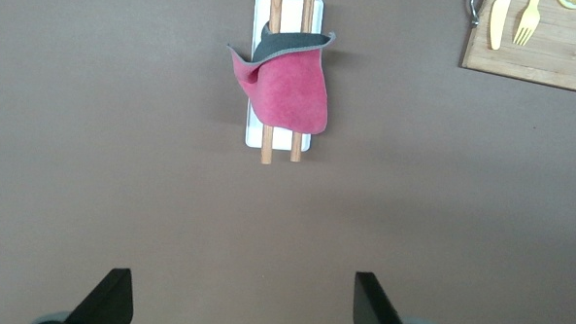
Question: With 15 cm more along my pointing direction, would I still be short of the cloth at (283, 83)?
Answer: yes

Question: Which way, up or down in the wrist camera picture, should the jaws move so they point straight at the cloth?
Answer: up

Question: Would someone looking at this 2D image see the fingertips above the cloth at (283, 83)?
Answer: no

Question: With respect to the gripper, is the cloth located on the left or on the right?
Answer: right

